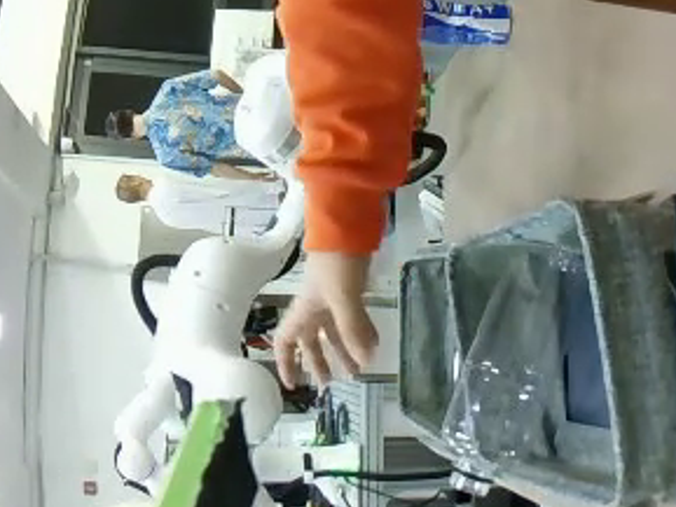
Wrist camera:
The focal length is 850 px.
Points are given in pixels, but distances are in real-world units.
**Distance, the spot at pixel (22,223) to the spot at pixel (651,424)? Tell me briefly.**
It comes to 536 cm.

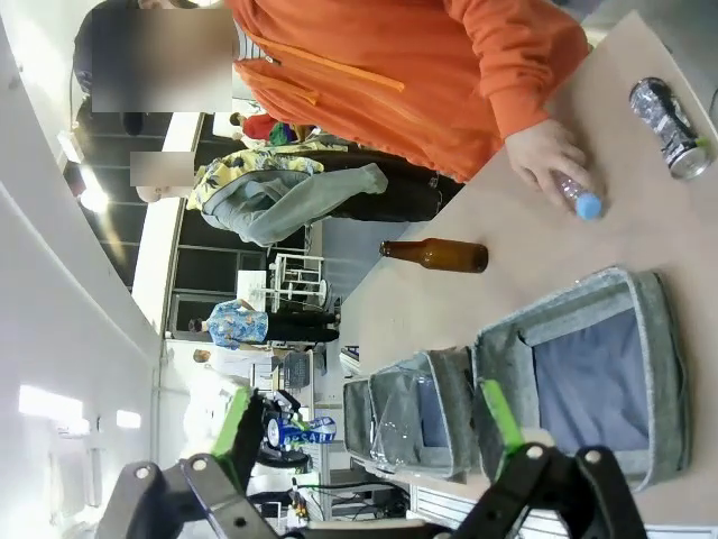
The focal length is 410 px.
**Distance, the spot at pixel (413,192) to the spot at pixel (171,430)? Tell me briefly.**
It comes to 518 cm.

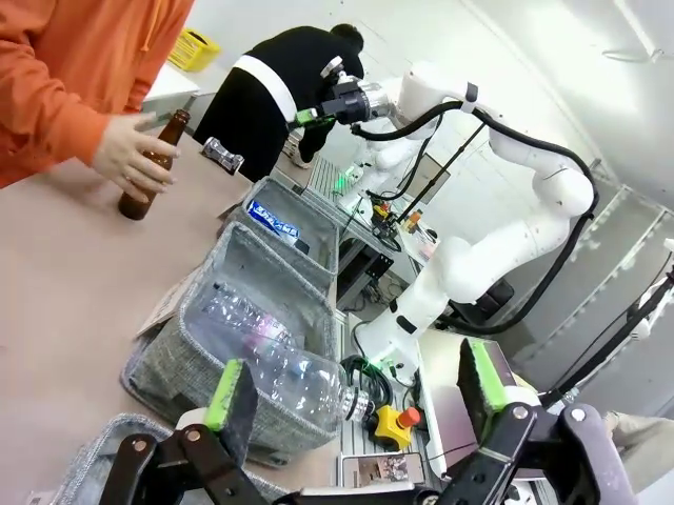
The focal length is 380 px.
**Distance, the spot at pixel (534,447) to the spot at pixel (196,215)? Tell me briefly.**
It comes to 71 cm.

